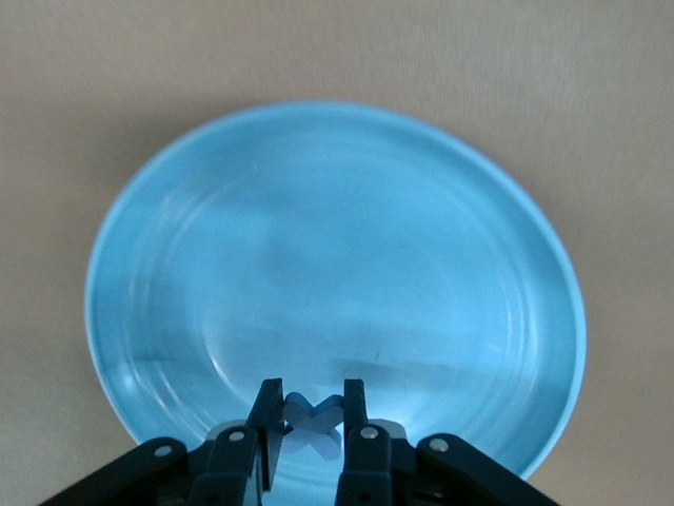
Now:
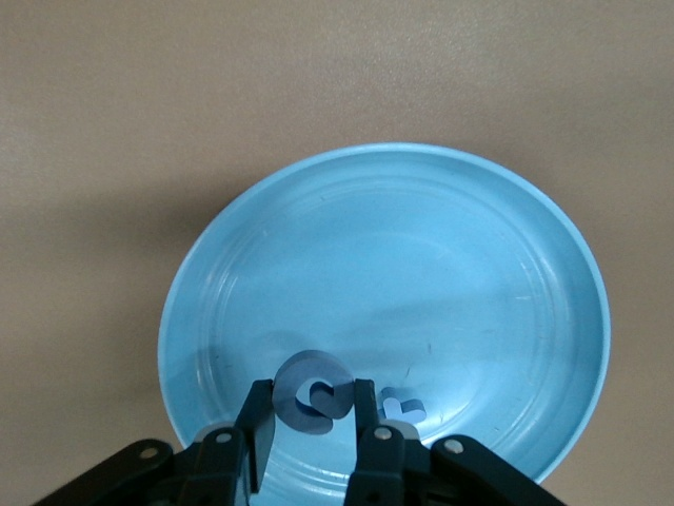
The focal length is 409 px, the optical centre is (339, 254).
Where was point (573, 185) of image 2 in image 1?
[601, 255]
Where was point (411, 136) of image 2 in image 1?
[451, 128]
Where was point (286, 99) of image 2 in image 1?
[334, 31]
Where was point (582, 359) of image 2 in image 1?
[526, 437]
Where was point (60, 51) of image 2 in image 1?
out of view
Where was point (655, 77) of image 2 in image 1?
out of view
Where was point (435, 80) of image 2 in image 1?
[503, 77]
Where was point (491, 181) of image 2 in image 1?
[513, 213]
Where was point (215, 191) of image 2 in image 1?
[221, 101]
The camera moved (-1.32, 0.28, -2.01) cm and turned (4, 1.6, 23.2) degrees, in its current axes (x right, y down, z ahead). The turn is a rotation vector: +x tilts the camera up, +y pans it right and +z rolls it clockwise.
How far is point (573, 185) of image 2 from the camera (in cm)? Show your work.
Match in image 1: (601, 255)
Lens distortion: small
Without the rotation = (601, 255) rotated by (-4, -1.6, -23.2) degrees = (569, 184)
Shift in x = 569 − 573 = -4 px, too small to triangulate
Estimated depth ≈ 18.3 cm
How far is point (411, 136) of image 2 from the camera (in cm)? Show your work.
Match in image 1: (451, 128)
Lens distortion: small
Without the rotation = (451, 128) rotated by (-4, -1.6, -23.2) degrees = (386, 128)
Shift in x = 386 − 411 = -25 px
Pixels from centre = 386 − 339 = 47 px
Depth = (focal length × move right − pixels from centre × move ahead) ÷ shift = (409 × (-1.32) − 47 × (-2.01)) ÷ (-25) = (-539.88 − (-94.47)) ÷ (-25) = -445.41 ÷ (-25) = 17.8 cm
